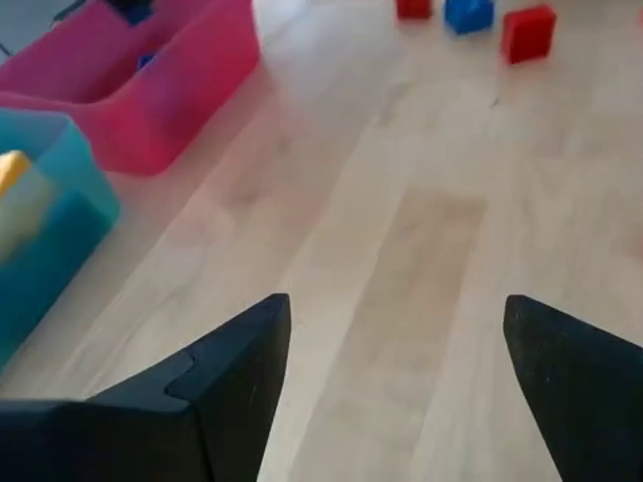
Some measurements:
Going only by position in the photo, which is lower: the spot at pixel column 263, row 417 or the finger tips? the spot at pixel column 263, row 417
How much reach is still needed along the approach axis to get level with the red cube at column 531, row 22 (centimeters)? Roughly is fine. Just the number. 24
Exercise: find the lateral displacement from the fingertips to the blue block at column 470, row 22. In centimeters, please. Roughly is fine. right by 8
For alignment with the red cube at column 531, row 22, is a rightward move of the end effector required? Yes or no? yes
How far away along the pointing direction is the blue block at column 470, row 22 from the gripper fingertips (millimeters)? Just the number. 298
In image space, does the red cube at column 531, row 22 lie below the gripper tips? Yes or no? no
